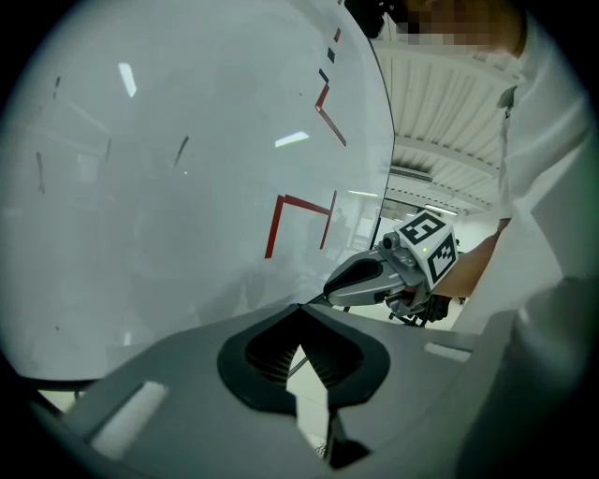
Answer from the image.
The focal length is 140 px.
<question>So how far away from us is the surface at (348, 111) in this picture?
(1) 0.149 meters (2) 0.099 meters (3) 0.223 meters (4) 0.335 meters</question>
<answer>(3) 0.223 meters</answer>
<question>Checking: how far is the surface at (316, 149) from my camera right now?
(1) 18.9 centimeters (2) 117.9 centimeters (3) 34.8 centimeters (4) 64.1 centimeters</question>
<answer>(1) 18.9 centimeters</answer>
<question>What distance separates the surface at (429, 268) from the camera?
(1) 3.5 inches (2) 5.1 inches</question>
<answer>(2) 5.1 inches</answer>
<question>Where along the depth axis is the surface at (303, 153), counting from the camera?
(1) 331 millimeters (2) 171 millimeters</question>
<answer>(2) 171 millimeters</answer>
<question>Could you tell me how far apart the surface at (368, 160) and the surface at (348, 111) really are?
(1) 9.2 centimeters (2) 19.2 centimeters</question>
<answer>(2) 19.2 centimeters</answer>
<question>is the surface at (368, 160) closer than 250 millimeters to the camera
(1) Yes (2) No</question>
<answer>(2) No</answer>
